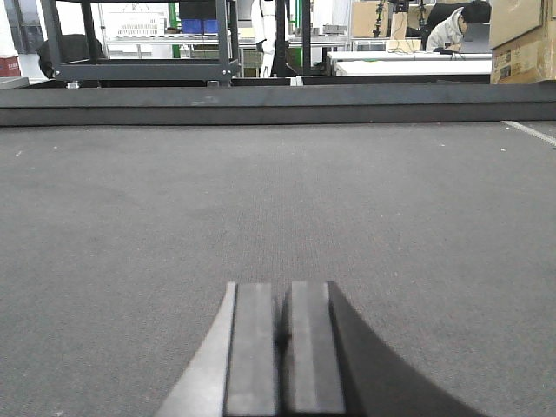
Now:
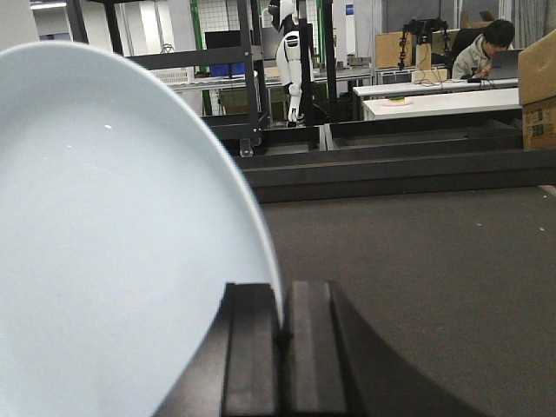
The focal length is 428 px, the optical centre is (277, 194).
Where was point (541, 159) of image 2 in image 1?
[507, 93]
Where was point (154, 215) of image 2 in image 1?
out of view
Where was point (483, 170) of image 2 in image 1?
[450, 102]
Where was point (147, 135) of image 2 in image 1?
out of view
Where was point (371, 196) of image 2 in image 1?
[338, 124]
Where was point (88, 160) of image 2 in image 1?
out of view
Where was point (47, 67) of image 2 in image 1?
out of view
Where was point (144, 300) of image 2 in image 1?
out of view
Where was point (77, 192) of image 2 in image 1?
out of view
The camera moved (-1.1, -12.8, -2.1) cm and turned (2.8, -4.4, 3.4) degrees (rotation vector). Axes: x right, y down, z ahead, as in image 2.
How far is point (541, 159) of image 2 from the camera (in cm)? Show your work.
Match in image 1: (507, 93)
Lens distortion: small
Without the rotation = (507, 93) rotated by (-2.8, 4.4, -3.4) degrees = (542, 96)
Parallax in y = 96 - 159 = -63 px
Pixels from centre = 96 - 194 = -98 px
Depth = (focal length * move down - pixels from centre * move ahead) / parallax = (428 * (-12.8) - (-98) * (-2.1)) / (-63) = (-5478.4 - 205.8) / (-63) = -5684.2 / (-63) = 90.2 cm
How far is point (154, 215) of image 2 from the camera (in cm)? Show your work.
Match in image 1: out of view, so can't triangulate
Estimated depth ≈ 15.2 cm
